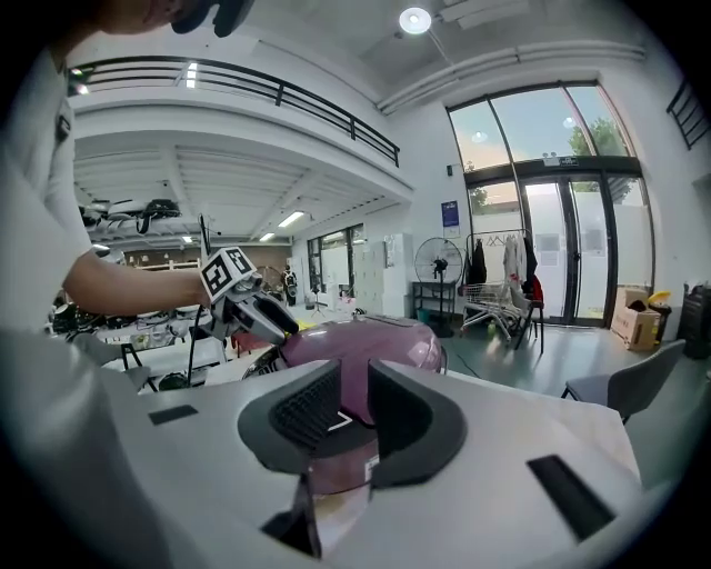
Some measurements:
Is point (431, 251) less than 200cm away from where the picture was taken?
no
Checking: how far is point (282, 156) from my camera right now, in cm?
roughly 156.2cm
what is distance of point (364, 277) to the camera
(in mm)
roughly 3827mm
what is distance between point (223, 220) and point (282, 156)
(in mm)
roughly 3576mm
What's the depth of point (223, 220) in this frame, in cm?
roughly 377.3cm
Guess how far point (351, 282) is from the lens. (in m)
roughly 4.986m
